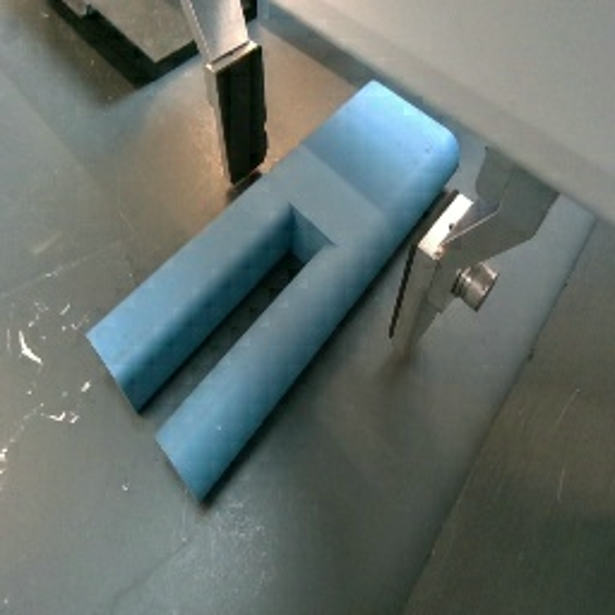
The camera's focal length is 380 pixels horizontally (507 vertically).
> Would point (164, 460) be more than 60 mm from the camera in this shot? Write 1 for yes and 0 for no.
1
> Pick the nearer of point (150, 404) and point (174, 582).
point (174, 582)
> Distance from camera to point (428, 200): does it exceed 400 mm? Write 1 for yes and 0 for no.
0
